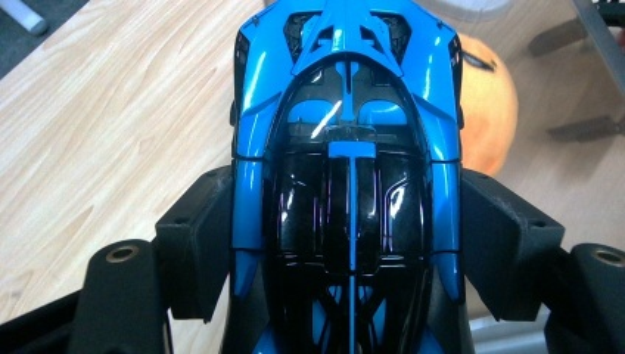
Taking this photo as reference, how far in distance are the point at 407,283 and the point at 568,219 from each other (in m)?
0.253

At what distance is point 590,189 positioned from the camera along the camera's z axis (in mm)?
260

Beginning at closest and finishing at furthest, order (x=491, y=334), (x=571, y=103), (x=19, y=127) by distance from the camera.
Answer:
(x=491, y=334)
(x=571, y=103)
(x=19, y=127)

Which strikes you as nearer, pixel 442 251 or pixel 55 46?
pixel 442 251

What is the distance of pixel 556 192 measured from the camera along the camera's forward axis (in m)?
0.261

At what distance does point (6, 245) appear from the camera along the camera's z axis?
0.292m

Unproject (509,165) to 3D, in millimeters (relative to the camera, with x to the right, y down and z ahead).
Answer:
(167, -10, 271)

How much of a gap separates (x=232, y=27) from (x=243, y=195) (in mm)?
311

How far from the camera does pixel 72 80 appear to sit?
34.0cm

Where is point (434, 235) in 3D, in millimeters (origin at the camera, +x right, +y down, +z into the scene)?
(32, 15, 83)

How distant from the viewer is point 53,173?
0.309 meters

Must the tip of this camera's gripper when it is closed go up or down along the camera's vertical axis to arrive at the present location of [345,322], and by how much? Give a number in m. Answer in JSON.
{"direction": "down", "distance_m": 0.027}

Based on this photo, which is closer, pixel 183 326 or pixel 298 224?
pixel 298 224

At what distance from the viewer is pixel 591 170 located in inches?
10.38

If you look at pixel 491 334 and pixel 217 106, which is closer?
pixel 491 334

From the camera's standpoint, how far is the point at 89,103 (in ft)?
1.079

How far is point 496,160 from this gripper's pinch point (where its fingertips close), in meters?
0.150

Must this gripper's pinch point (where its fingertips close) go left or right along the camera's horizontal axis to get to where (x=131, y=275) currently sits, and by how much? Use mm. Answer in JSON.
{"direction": "left", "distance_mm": 43}

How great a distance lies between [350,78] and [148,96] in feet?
0.989

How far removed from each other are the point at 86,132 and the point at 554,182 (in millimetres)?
435

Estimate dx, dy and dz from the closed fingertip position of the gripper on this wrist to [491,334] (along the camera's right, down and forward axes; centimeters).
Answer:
(12.2, 10.8, 12.0)

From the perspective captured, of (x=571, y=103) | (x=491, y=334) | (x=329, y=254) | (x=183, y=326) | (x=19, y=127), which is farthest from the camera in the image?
(x=19, y=127)

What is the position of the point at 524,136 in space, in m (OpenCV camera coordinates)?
(0.184, -0.036, 0.277)

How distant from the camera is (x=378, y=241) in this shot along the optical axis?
7.9 centimetres

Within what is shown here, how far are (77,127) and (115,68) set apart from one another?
0.074 m

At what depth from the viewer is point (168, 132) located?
1.017 feet

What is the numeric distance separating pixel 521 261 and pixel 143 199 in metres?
0.299
